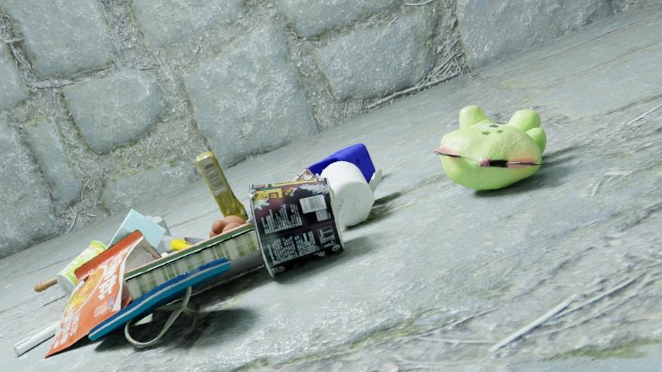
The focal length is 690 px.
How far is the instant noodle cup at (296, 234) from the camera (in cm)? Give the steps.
Opposite edges: (255, 185), (275, 277)
Real size ≈ 13.2 cm
Size in pixels = √((275 − 255)² + (277 − 185)²) = 94 px
Distance = focal length × real size / size in pixels = 690 × 13.2 / 94 = 96.9 cm
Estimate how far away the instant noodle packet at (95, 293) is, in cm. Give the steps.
Opposite edges: (140, 232), (45, 356)
Real size ≈ 25.7 cm
Size in pixels = √((140 − 45)² + (356 − 232)²) = 156 px
Distance = focal length × real size / size in pixels = 690 × 25.7 / 156 = 113.7 cm
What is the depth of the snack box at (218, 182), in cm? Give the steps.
Opposite edges: (203, 152), (243, 222)
Real size ≈ 16.6 cm
Size in pixels = √((243 − 203)² + (222 − 152)²) = 81 px
Distance = focal length × real size / size in pixels = 690 × 16.6 / 81 = 141.4 cm
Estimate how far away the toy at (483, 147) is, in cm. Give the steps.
Opposite edges: (434, 149), (544, 149)
Real size ≈ 15.5 cm
Size in pixels = 544 − 434 = 110 px
Distance = focal length × real size / size in pixels = 690 × 15.5 / 110 = 97.2 cm
